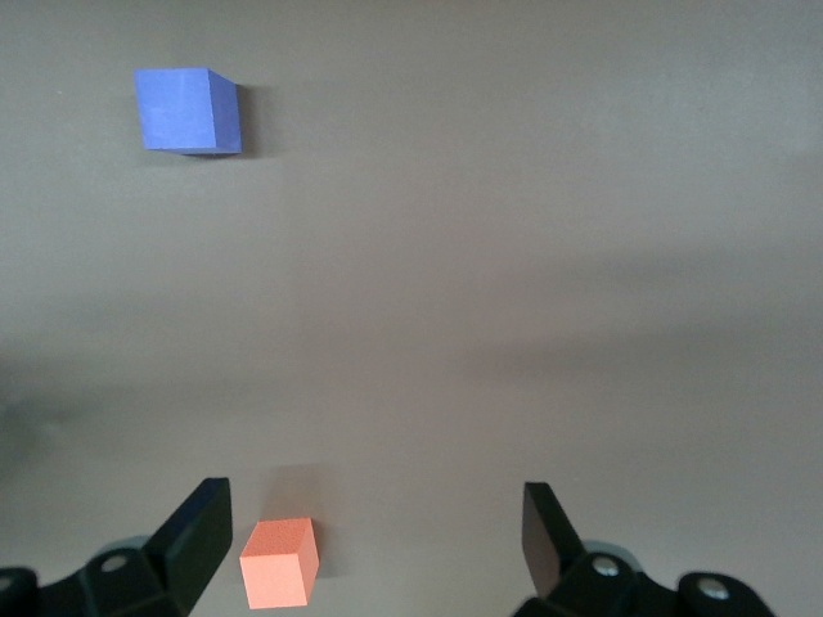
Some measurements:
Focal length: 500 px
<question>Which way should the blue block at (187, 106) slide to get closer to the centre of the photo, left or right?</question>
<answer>Right.</answer>
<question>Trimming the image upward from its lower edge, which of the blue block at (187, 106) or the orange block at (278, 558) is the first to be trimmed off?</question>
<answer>The orange block.</answer>
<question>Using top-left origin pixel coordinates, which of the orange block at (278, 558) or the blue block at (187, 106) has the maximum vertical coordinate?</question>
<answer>The orange block.</answer>
